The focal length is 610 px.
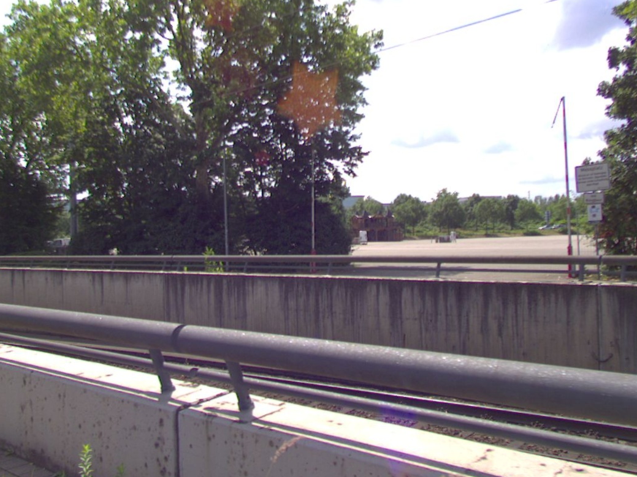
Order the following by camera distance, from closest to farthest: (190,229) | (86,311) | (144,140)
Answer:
(86,311), (190,229), (144,140)

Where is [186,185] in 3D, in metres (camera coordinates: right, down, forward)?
(-6.67, -2.60, 30.44)

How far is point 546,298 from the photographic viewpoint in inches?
378

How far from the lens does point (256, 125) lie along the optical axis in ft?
83.3

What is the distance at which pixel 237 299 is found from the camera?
1372 cm

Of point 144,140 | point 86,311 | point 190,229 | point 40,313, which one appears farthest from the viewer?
point 144,140

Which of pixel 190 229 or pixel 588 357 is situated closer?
pixel 588 357

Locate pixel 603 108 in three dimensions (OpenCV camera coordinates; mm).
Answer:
(9556, -4284, 21278)

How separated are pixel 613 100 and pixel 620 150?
339cm

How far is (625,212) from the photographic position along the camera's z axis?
19695mm

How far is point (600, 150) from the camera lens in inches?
794

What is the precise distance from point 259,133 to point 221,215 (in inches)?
308

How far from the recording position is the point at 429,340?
10788 mm

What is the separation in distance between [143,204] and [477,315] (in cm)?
2589

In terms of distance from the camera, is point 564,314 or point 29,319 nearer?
point 564,314

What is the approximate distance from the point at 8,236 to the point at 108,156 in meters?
18.1

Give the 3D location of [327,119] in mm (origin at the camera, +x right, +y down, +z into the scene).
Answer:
(322, -5072, 26796)

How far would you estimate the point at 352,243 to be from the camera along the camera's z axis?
2798 centimetres

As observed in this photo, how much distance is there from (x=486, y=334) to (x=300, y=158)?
656 inches

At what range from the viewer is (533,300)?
9679 mm

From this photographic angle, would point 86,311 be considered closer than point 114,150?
Yes

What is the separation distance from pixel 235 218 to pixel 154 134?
24.9 ft

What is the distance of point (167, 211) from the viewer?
34050mm
